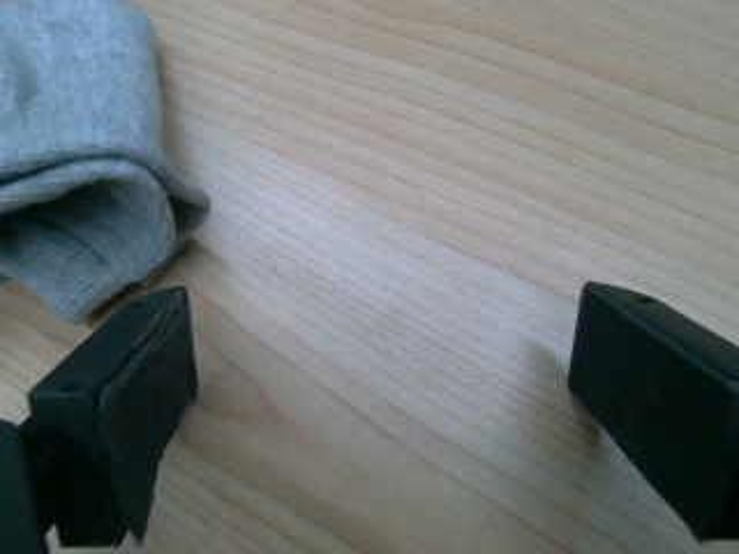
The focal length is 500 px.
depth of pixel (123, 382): 6 cm
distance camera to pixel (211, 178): 13 cm
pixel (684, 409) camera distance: 7 cm
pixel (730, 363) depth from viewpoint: 6 cm
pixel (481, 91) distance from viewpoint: 15 cm
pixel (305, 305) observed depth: 11 cm
